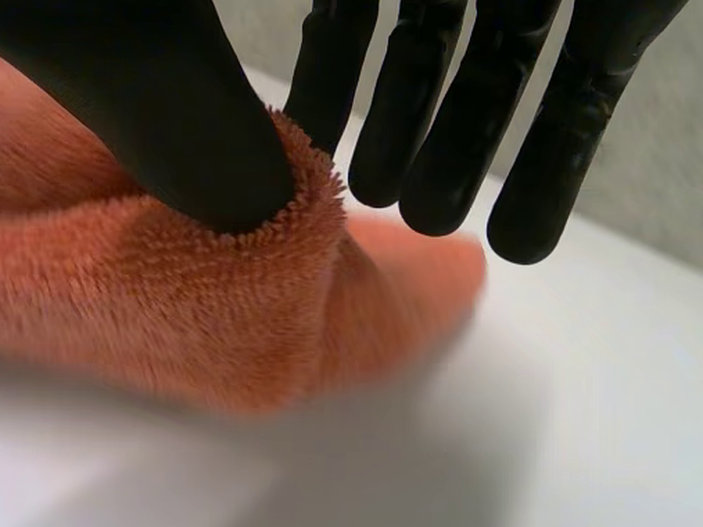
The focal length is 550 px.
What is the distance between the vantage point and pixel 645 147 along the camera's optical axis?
0.561 m

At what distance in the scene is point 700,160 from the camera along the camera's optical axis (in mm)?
539

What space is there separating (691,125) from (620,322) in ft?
0.839

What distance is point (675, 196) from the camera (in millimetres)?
557

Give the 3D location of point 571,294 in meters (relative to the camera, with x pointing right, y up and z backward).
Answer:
(0.176, -0.025, -0.436)

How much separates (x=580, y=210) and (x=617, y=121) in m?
0.101

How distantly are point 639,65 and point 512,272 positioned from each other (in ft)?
0.949

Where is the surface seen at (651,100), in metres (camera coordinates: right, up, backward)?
(0.306, 0.167, -0.549)

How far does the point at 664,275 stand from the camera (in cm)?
51.2

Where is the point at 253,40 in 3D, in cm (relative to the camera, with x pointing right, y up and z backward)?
(-14.1, 31.9, -77.2)

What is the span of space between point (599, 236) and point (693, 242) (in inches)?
3.97

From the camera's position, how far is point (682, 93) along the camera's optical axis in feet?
1.750

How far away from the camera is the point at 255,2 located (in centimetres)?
75.7

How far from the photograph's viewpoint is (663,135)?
550mm

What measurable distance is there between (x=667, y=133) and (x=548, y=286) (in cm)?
24.8

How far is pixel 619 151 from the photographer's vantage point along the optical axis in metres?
0.574

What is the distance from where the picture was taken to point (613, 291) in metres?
0.459
